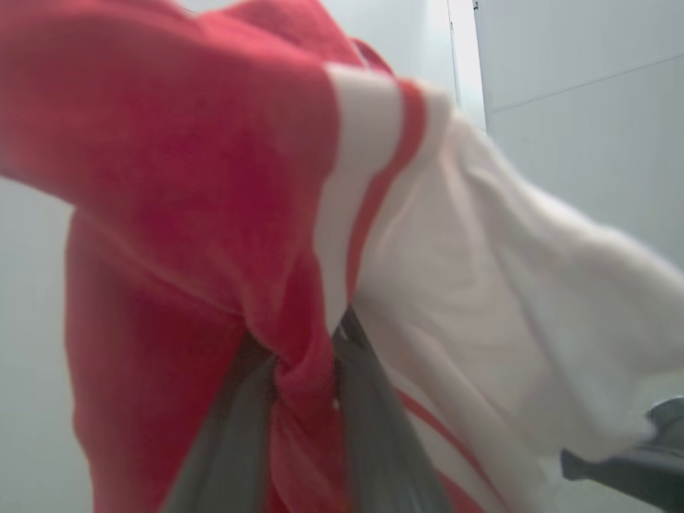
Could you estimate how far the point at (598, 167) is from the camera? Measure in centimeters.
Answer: ~92.3 cm
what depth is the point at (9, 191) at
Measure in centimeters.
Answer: ~45.6 cm
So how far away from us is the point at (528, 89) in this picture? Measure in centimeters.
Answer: ~100.2 cm
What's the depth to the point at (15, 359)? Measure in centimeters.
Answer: ~44.7 cm
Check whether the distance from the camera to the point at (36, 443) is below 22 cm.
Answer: nope
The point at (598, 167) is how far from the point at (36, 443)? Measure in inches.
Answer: ~51.3 in
